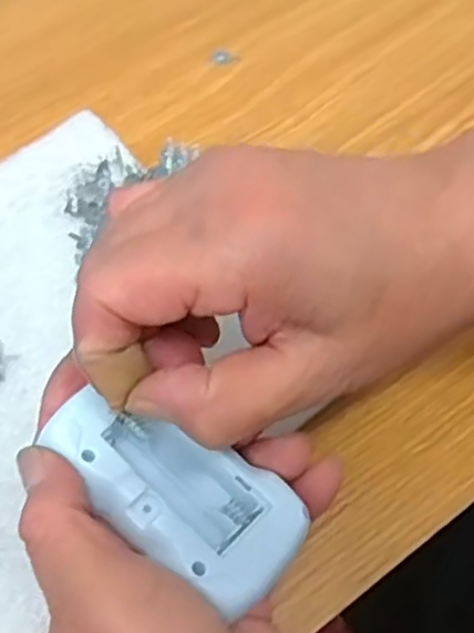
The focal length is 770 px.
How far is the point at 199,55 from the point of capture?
1.418 ft

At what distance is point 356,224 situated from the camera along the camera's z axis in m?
0.21

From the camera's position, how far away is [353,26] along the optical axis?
45.5 cm

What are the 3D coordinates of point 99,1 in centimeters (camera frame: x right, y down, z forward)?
(-8.0, -17.4, 45.8)

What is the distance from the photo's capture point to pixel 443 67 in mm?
443

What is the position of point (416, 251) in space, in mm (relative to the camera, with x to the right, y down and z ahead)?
(47, -16, 220)

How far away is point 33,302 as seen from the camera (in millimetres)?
322

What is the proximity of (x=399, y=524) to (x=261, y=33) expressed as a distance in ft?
0.91

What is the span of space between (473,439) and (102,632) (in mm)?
187

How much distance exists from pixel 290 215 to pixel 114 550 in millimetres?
99

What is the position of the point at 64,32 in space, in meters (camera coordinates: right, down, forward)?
(-0.096, -0.153, 0.441)

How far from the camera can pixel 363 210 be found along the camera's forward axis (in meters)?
0.22

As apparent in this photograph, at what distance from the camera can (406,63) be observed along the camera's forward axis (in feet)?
1.45

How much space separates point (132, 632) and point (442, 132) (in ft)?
1.02

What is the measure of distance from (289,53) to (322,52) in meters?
0.02

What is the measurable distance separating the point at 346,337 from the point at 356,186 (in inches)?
1.61

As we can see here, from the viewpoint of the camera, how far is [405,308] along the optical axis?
8.66 inches

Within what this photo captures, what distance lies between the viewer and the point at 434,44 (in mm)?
449
